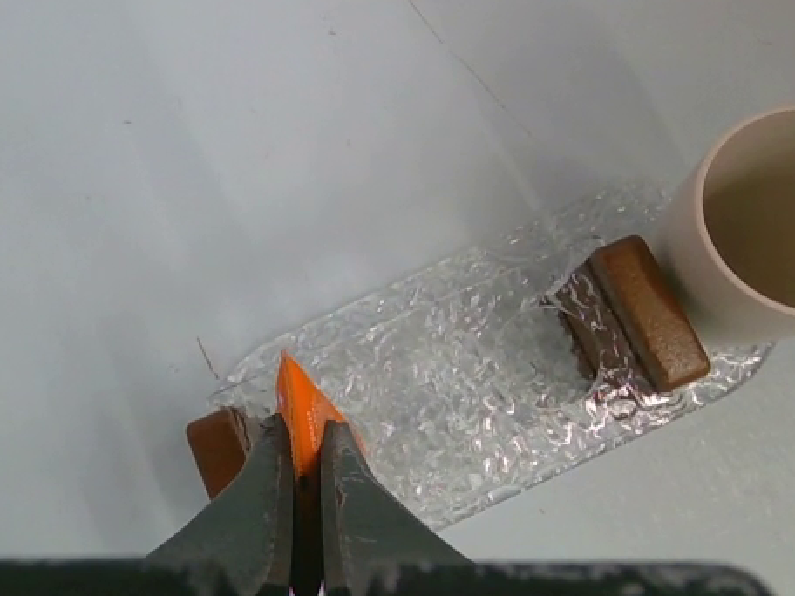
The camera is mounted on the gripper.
**Question:** How wide do my fingers need to spread to hold the brown block at pixel (637, 291) (cm)?
**Answer:** I'd estimate 2.1 cm.

**Question:** What is the longest measurement of the brown block at pixel (637, 291) (cm)?
**Answer:** Roughly 5.7 cm at its longest.

**Question:** Compute the norm of the vector from the smooth beige cylindrical cup at pixel (764, 232) to the brown block at pixel (637, 291). [cm]
**Answer:** They're about 8.6 cm apart.

